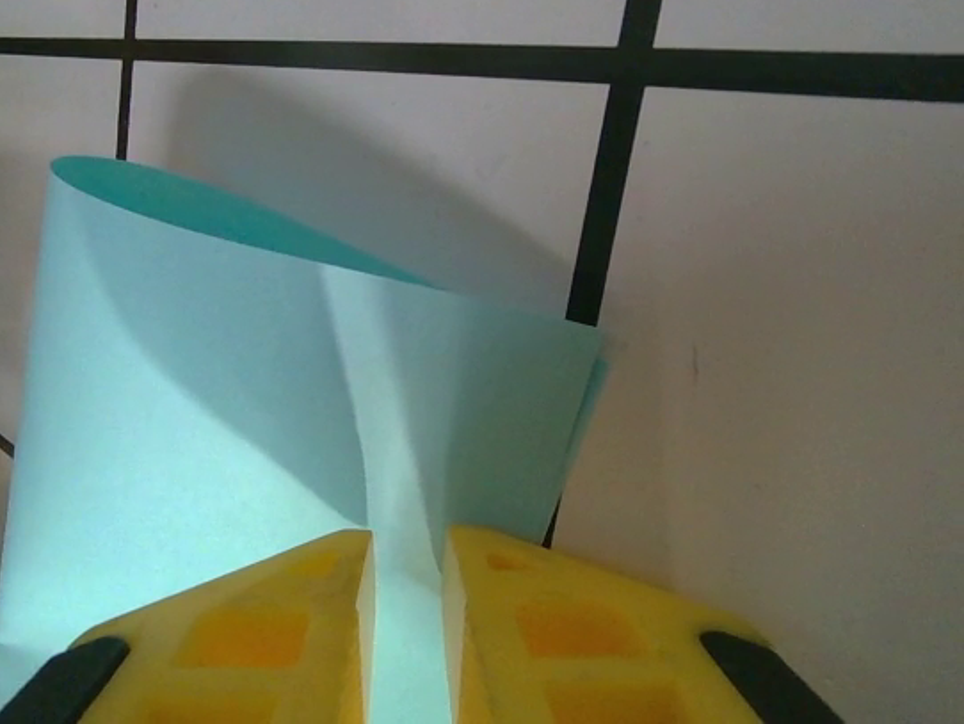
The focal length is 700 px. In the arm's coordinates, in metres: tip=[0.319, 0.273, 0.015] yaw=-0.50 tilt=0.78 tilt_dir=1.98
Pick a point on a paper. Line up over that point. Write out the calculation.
Paper: at (249, 390)
Spot straight below the gripper: (418, 559)
Offset right in the picture: about -0.024 m
Offset up in the picture: about 0.022 m
Picture right, in the arm's axes = (cos(yaw), sin(yaw)) = (cos(-0.50), sin(-0.50)) = (0.878, -0.479)
Picture up, in the arm's axes = (-sin(yaw), cos(yaw)) = (0.479, 0.878)
Move = offset right * picture right + offset up * picture up = -0.024 * (0.878, -0.479) + 0.022 * (0.479, 0.878) = (-0.011, 0.031) m
Target = tip + move = (0.319, 0.273) + (-0.011, 0.031) = (0.308, 0.304) m
Distance to move = sqrt((-0.011)^2 + 0.031^2) = 0.033 m
Lined up before the move (within 0.02 m)? 0.033 >= 0.02, so no
